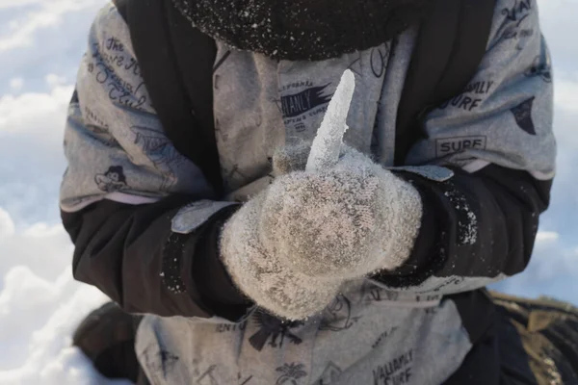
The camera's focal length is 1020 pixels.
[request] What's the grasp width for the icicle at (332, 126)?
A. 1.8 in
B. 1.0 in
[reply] B
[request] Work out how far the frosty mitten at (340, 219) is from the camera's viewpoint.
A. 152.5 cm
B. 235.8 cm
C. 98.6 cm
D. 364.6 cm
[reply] C
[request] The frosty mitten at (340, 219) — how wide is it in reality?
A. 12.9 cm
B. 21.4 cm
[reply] A
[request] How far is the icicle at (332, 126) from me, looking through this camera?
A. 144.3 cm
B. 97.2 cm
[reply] B
